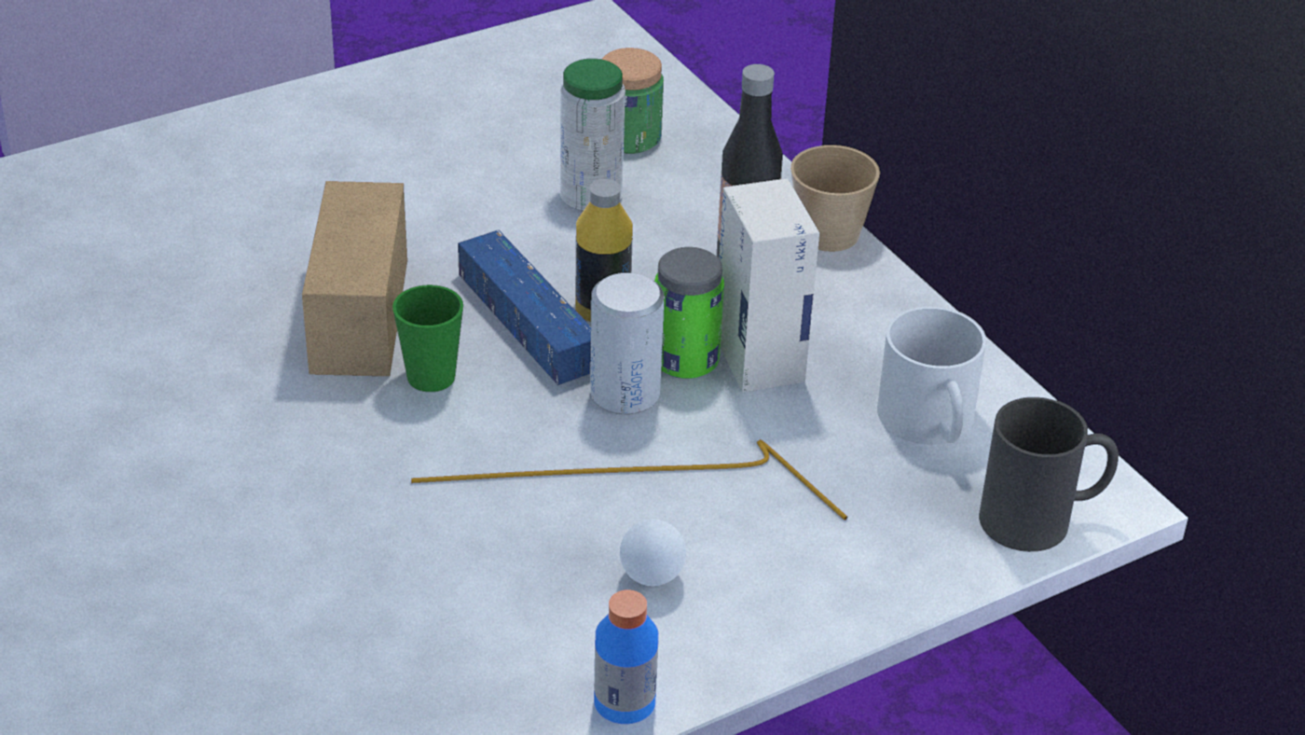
Could you estimate how far the bottle seen at <601, 242> is from the camera? Use a full sentence.
The bottle seen at <601, 242> is at a depth of 2.1 metres.
If you measured straight from the bottle seen at <601, 242> to point <373, 160> with a ruler, what would you get? Use a full sentence.
The distance from the bottle seen at <601, 242> to point <373, 160> is 0.4 metres.
Guess how far the mug seen at <927, 389> is from the lens. Use a full sentence.
Along the camera's viewing axis, the mug seen at <927, 389> is 2.0 metres out.
Point <688, 481> — depth? Use a full sentence.
Judging by eye, point <688, 481> is 2.0 metres from the camera.
Of the jar seen at <590, 128> and point <876, 139>, which has the smaller depth? Use a full sentence.
Comparing the jar seen at <590, 128> with point <876, 139>, the nearer to the camera is the jar seen at <590, 128>.
Compute the depth of point <582, 169> in camera coordinates. Use a full sentence.
Judging by eye, point <582, 169> is 2.3 metres from the camera.
Is point <676, 575> or point <373, 160> the nearer one? Use a full sentence.
Of the two, point <676, 575> and point <373, 160>, the one nearest the camera is point <676, 575>.
does the camera sit more than 5 metres from point <485, 297>
True or false?
false
